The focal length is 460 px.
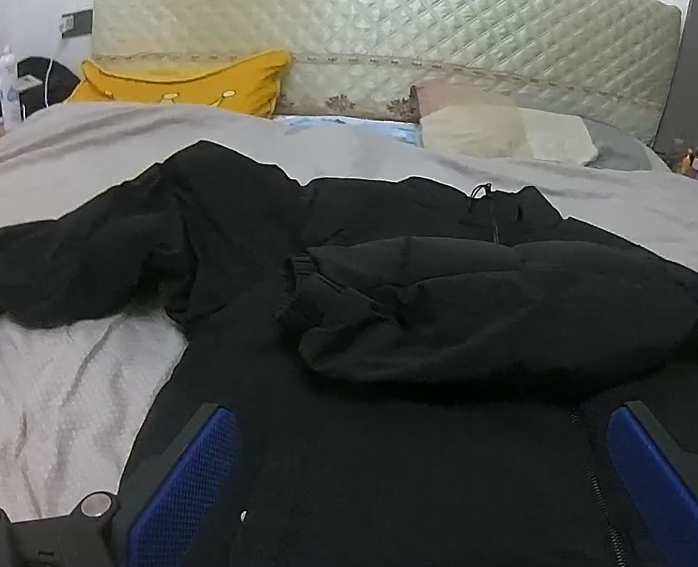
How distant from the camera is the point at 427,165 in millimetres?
777

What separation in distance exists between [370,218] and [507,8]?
3.028 feet

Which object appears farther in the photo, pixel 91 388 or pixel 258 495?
pixel 91 388

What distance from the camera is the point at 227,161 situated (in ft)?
1.404

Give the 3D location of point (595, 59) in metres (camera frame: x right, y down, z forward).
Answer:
(0.676, -0.644, 1.027)

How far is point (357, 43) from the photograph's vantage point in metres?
1.081

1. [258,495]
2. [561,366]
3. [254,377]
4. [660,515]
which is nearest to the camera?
[660,515]

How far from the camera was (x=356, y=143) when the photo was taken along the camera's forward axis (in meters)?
0.779

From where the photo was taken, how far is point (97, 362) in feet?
1.156

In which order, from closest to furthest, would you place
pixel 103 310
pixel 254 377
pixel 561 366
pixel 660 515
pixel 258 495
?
pixel 660 515
pixel 258 495
pixel 561 366
pixel 254 377
pixel 103 310

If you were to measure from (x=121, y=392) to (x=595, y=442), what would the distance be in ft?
1.167

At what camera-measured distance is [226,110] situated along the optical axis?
0.887 meters

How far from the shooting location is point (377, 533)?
0.212 m

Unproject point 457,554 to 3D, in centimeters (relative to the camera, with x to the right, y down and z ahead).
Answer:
(5.0, 14.0, 19.9)

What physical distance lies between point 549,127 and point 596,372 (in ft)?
2.745

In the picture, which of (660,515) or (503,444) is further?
(503,444)

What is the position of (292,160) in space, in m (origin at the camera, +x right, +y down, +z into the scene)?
(-0.100, -0.206, 0.746)

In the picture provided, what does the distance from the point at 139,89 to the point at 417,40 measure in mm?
741

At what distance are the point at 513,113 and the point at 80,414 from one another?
39.97 inches

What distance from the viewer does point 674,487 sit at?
6.5 cm

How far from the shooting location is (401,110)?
1166mm

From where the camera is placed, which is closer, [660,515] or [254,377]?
[660,515]

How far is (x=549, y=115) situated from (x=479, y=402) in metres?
0.925
